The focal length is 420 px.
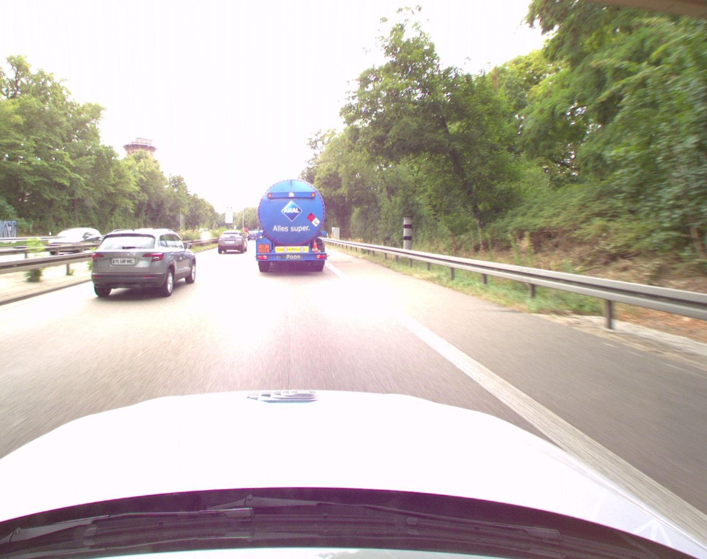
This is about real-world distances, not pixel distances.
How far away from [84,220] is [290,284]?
4652 cm

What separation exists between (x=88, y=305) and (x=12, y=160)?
3762cm

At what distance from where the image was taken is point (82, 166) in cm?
3864

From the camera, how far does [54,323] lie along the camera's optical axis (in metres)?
6.46

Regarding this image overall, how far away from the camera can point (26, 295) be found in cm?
909

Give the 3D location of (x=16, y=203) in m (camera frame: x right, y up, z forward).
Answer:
(-32.43, 6.96, 35.16)

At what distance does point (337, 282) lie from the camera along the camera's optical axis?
1284 centimetres

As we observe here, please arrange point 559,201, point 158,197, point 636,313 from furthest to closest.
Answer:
point 158,197, point 559,201, point 636,313

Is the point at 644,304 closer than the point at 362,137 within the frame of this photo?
Yes

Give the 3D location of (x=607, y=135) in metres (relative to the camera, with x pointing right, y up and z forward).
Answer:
(7.54, 4.44, 14.21)

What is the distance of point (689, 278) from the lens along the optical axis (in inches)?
413

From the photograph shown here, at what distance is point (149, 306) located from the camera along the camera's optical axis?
8336 millimetres

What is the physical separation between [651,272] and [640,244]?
110 centimetres

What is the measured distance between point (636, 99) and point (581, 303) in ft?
19.6

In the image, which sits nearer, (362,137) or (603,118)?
(603,118)

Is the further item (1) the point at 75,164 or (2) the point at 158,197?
(2) the point at 158,197

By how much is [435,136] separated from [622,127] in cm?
748

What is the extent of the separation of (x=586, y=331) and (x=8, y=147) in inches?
1847

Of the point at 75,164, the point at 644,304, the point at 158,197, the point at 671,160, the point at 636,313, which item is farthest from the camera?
the point at 158,197

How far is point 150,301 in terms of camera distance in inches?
329

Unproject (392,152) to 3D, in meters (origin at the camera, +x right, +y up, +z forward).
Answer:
(1.72, 6.05, 20.52)

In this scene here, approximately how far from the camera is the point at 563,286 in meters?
8.31

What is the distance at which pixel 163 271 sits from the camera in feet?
29.6
